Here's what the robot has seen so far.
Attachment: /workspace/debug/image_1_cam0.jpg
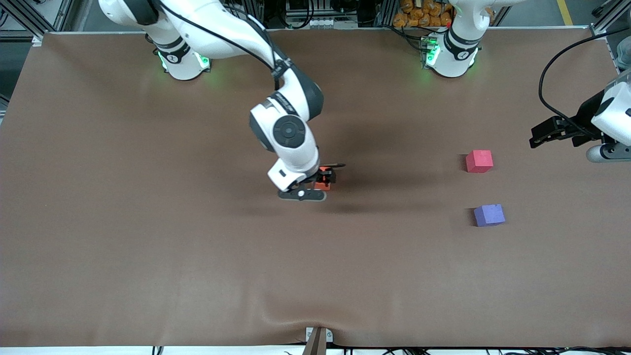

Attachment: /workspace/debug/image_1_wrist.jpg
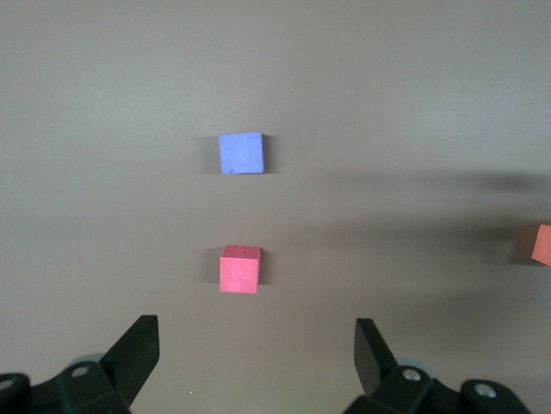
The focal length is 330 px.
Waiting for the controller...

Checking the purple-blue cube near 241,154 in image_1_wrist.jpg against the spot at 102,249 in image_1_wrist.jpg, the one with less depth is the purple-blue cube near 241,154 in image_1_wrist.jpg.
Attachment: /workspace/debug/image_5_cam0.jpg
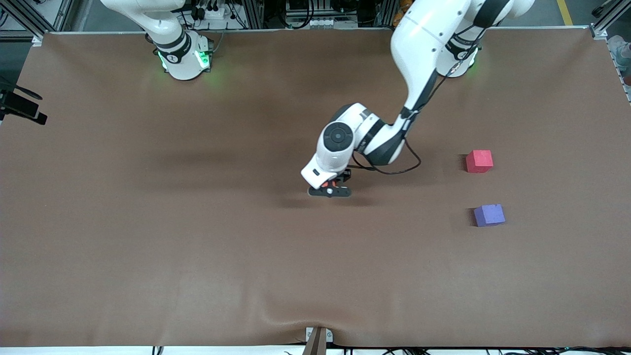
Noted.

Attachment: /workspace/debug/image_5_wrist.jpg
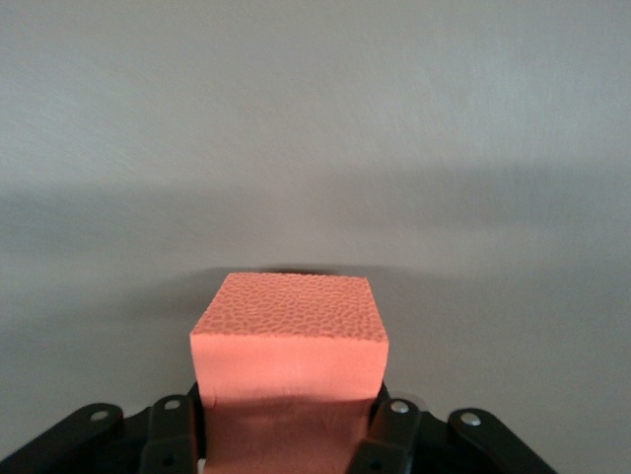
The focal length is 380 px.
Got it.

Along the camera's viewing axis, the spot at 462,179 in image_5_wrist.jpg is 18.5 centimetres out.
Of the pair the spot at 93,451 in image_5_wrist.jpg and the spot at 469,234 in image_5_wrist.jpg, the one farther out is the spot at 469,234 in image_5_wrist.jpg.
